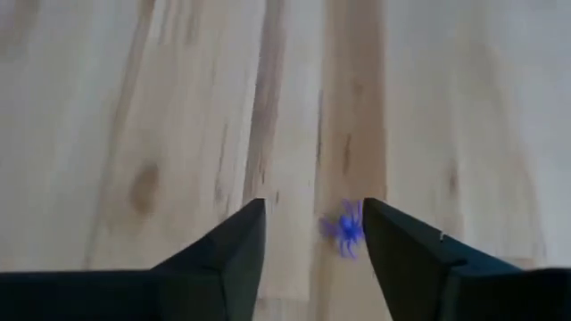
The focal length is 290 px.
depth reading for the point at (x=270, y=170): 18.4 centimeters
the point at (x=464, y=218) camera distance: 17.0 centimeters
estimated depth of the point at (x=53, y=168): 19.2 centimeters
